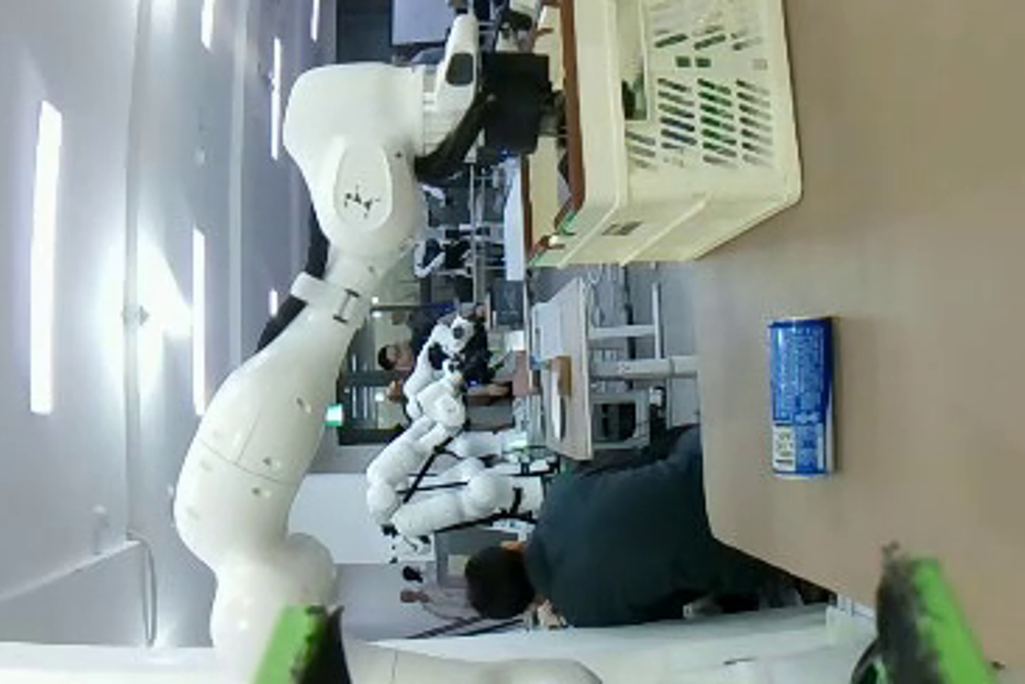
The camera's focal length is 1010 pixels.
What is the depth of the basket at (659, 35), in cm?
90.6
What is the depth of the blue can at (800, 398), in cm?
84.3
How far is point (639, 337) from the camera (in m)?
4.219
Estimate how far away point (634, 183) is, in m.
0.839
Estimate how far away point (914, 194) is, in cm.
67.6
